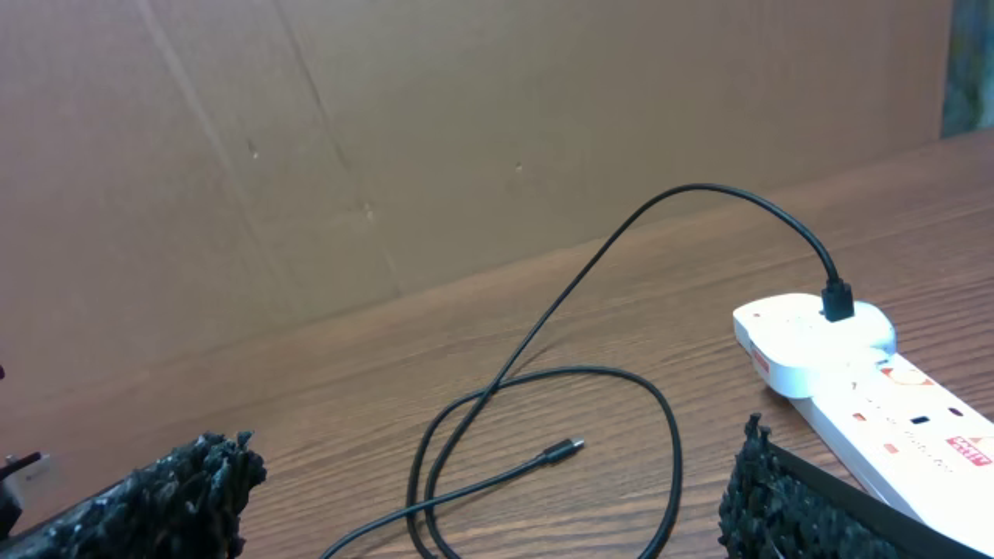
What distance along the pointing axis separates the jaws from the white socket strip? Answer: Roughly 123 mm.
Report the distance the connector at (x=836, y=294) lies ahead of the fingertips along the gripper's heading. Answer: Roughly 177 mm.
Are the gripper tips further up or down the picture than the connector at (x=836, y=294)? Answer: Down.
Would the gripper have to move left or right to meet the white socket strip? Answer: Right.
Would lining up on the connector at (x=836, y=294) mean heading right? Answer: Yep.
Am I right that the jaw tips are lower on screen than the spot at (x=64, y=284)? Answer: Yep.
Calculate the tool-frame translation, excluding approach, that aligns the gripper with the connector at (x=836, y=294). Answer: 189 mm to the right; 52 mm down.
